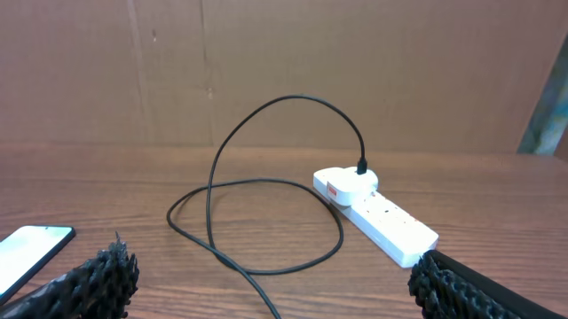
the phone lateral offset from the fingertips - Left by 30 cm
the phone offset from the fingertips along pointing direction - 20 cm
